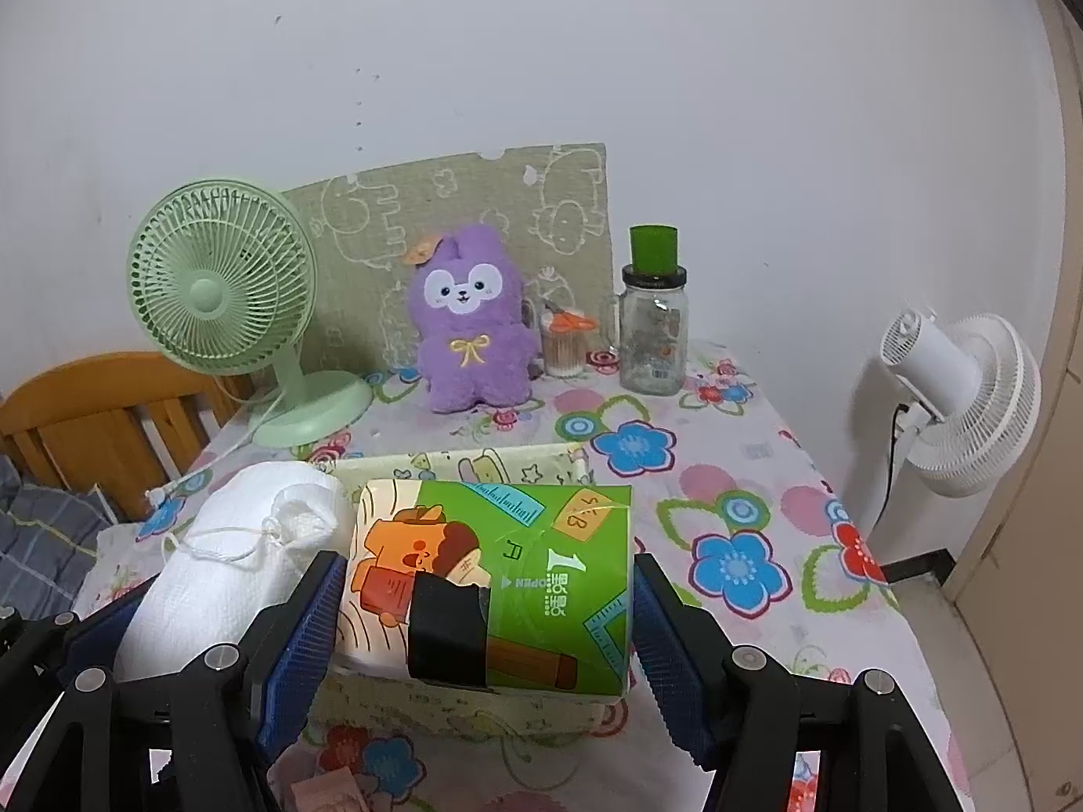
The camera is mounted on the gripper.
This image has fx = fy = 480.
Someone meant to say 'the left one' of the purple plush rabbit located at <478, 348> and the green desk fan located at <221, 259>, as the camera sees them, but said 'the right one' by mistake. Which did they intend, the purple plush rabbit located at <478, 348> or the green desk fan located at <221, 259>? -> The green desk fan
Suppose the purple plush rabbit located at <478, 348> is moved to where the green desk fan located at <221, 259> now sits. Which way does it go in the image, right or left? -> Left
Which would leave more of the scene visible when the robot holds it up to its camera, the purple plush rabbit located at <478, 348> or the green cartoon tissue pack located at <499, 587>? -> The green cartoon tissue pack
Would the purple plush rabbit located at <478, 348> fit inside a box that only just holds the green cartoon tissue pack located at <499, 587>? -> No
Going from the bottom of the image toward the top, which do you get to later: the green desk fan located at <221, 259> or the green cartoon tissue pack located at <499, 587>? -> The green desk fan
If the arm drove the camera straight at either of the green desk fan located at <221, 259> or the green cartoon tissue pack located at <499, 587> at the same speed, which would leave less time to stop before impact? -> The green cartoon tissue pack
